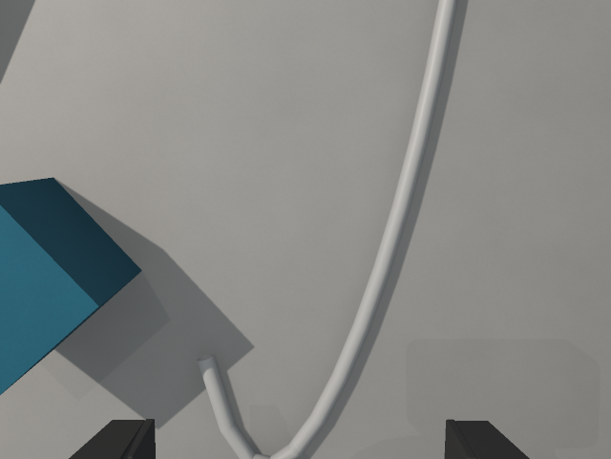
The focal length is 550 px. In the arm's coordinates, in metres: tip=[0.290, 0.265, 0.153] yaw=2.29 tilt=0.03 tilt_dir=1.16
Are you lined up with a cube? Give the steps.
Cube: pixel (50, 272)
Spot straight below the gripper: (297, 321)
Gap right in the picture: about -0.074 m
Gap up in the picture: about 0.030 m
Picture right, in the arm's axes = (cos(yaw), sin(yaw)) = (cos(2.29), sin(2.29)) = (-0.659, 0.752)
Picture up, in the arm's axes = (-sin(yaw), cos(yaw)) = (-0.752, -0.659)
Move = gap right * picture right + gap up * picture up = -0.074 * (-0.659, 0.752) + 0.030 * (-0.752, -0.659) = (0.026, -0.075) m
Goal = tip + move = (0.290, 0.265) + (0.026, -0.075) = (0.316, 0.190) m
Distance to move = sqrt(0.026^2 + (-0.075)^2) = 0.079 m
Lined up (within 0.02 m)? 0.079 >= 0.02, so no
